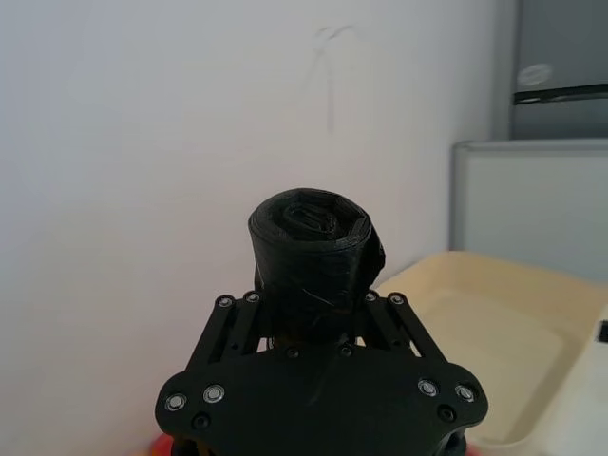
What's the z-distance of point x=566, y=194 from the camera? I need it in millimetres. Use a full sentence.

Point x=566, y=194 is at a depth of 739 millimetres.

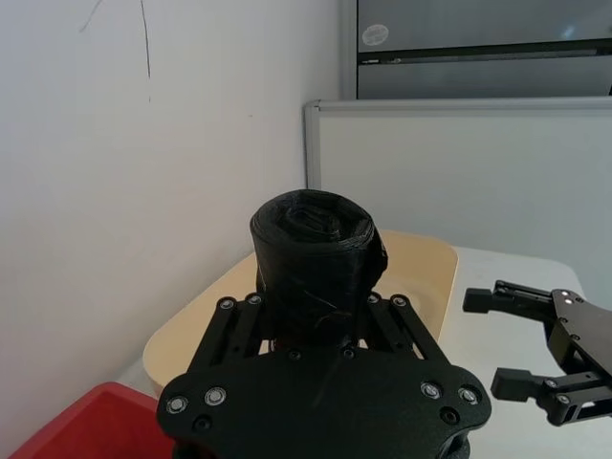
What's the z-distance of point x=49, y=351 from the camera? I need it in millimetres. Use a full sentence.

Point x=49, y=351 is at a depth of 326 millimetres.

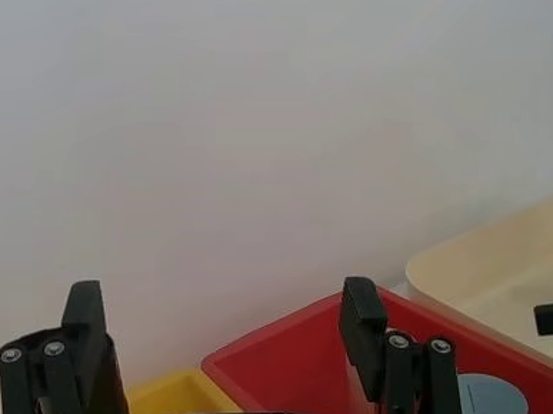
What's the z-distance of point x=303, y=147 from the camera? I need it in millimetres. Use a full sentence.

Point x=303, y=147 is at a depth of 494 millimetres.

